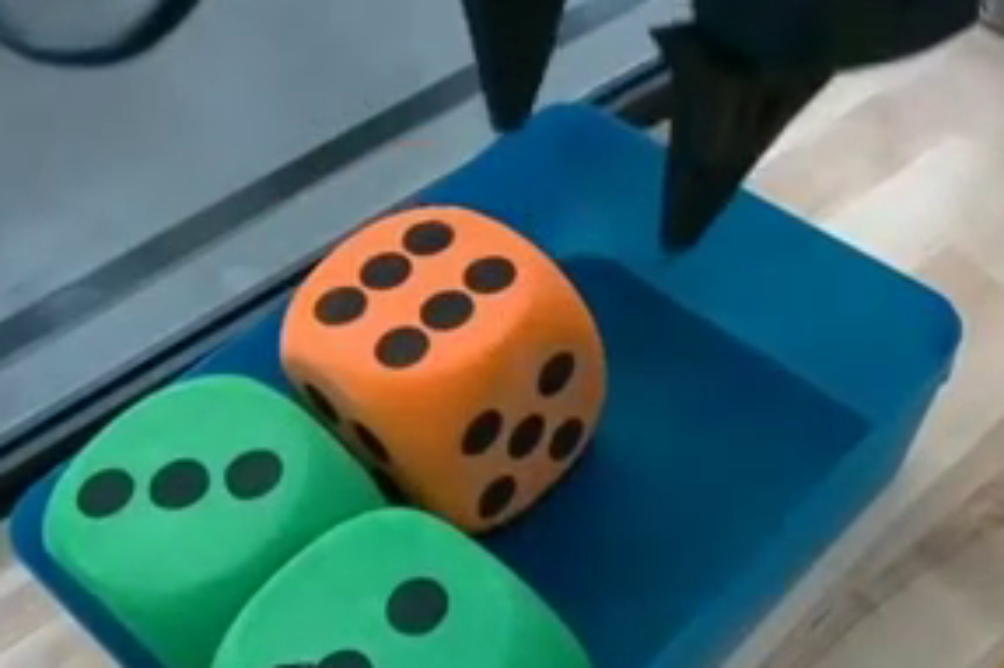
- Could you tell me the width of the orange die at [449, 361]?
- 10.5 cm
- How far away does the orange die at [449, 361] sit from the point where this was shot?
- 33.7 cm
